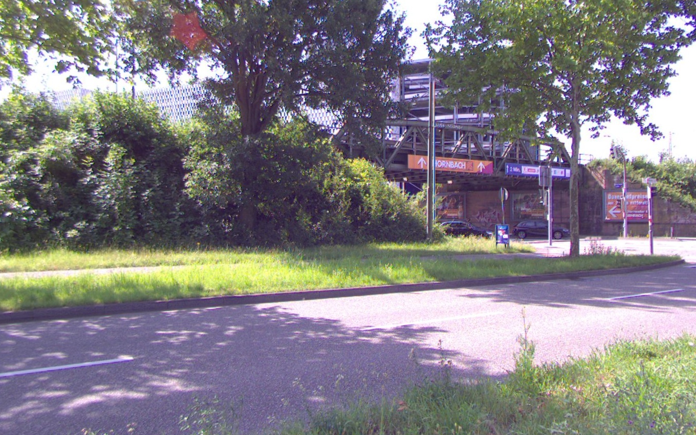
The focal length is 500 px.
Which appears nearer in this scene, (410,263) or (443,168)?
(410,263)

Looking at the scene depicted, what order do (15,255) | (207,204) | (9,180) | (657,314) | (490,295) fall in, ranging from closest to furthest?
(657,314) < (490,295) < (15,255) < (9,180) < (207,204)

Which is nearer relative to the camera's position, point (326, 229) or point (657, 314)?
point (657, 314)

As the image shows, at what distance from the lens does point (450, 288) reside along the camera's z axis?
11.3 m

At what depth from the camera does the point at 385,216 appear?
2636cm

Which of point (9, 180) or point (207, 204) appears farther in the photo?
point (207, 204)

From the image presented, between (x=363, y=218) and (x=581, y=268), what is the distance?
12229 mm

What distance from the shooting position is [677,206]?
45999mm

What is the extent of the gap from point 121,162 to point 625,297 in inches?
817

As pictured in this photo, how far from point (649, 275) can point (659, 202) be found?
126 feet

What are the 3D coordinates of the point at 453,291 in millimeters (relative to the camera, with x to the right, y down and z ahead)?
(2212, 1493, 10729)

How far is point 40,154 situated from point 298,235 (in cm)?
1130

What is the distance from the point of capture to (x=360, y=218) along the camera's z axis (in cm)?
2608

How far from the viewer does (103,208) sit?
19.7 metres

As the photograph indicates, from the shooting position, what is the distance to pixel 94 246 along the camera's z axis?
18846mm

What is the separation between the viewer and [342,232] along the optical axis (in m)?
24.5

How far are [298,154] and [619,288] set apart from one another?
1451cm

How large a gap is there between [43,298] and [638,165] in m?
53.4

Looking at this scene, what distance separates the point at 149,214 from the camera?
67.3 feet

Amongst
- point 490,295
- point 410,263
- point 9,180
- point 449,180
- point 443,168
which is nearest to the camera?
point 490,295

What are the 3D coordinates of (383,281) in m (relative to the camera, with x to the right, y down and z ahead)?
(0.78, 1.36, 11.22)

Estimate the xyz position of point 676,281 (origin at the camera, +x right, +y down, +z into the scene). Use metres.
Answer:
(8.00, 1.48, 12.57)

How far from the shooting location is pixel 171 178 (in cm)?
2275
